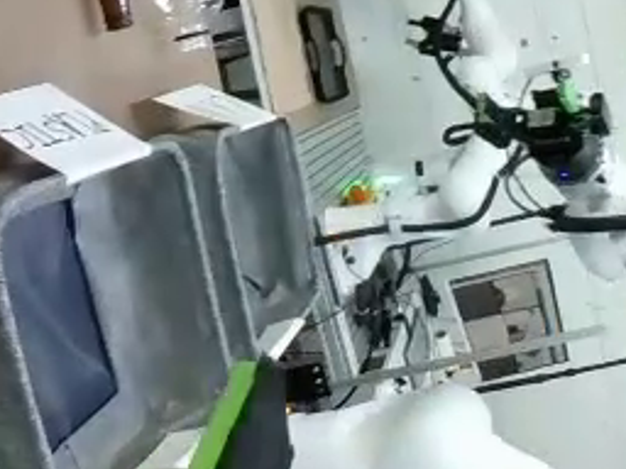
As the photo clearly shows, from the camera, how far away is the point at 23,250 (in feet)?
2.153

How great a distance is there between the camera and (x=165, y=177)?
0.792 meters

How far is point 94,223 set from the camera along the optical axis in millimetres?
743

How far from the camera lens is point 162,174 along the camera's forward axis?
2.592 feet

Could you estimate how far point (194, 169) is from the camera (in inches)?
32.29

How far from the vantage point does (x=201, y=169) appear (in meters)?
0.827

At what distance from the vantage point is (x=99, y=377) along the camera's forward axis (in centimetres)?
72.0

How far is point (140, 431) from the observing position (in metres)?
0.746

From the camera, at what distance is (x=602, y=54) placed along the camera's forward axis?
2.990 meters
